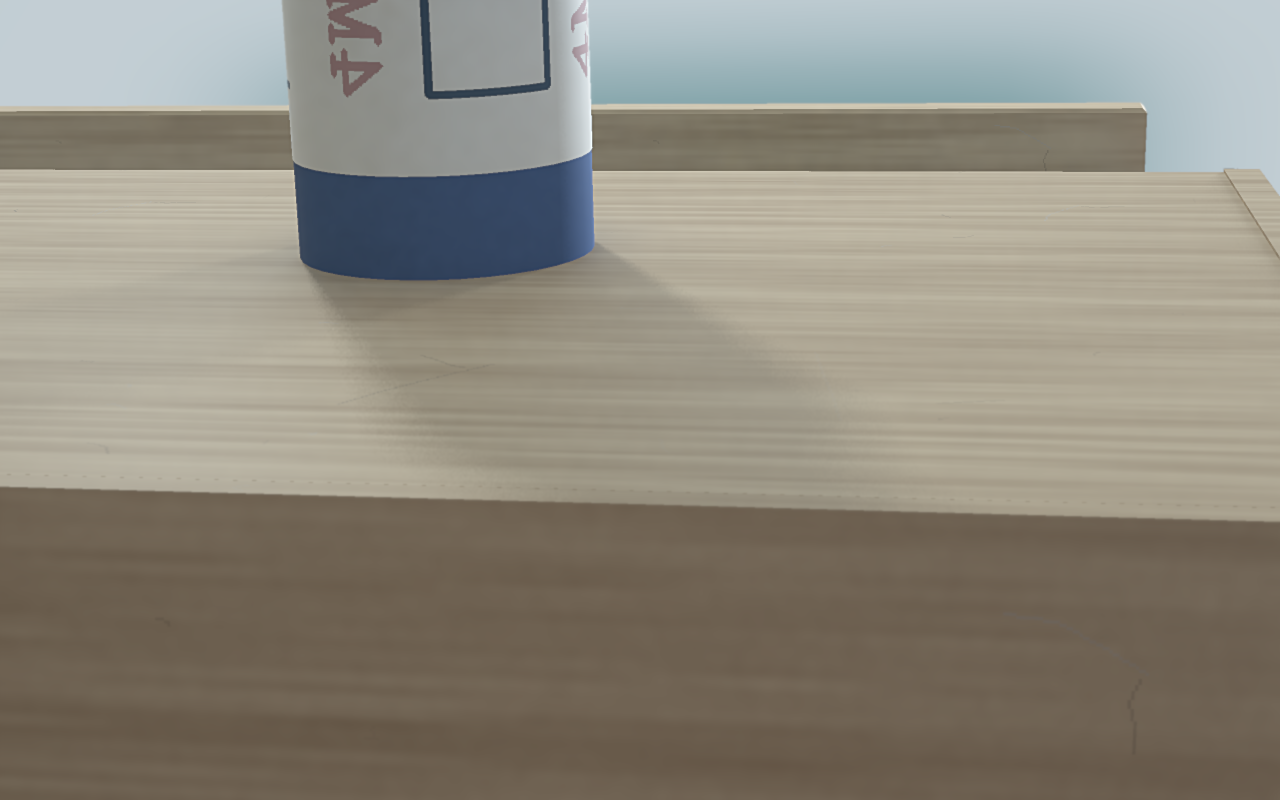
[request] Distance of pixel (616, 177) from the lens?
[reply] About 15.0 inches
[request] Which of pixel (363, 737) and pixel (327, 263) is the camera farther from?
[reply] Pixel (327, 263)
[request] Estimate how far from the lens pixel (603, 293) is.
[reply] About 11.4 inches
